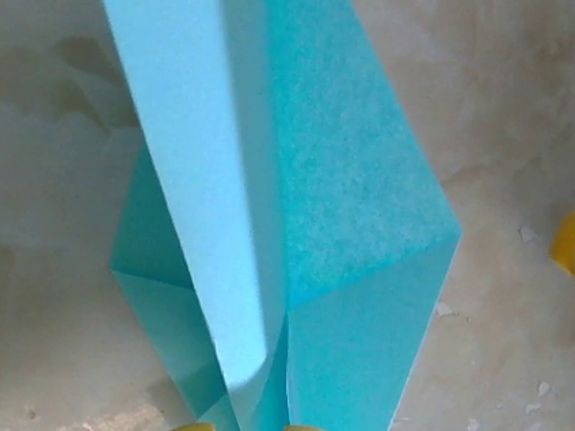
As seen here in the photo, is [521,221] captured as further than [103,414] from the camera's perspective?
Yes

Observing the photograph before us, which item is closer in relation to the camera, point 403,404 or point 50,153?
point 50,153

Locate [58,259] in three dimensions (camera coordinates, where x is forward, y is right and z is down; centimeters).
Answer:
(11.5, -5.1, 1.0)

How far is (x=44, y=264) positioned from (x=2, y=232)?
0.037 feet

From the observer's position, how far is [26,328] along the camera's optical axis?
0.112 metres

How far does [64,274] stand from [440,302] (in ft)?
0.423

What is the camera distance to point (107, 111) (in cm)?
11.9

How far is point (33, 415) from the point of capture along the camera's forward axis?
11.4 cm

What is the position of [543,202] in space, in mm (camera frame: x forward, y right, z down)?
(221, 101, -5)

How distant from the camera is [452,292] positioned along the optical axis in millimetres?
194

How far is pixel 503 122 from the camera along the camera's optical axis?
20.1 cm

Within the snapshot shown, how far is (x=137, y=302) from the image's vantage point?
0.126 meters

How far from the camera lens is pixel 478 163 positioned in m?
0.195

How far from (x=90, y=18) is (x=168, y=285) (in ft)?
0.206

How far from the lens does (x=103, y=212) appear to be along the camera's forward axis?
0.395 ft

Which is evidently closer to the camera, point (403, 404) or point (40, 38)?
point (40, 38)

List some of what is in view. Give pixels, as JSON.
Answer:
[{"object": "cyan paper plane", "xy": [294, 198]}]

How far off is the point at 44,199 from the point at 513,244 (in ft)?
0.564
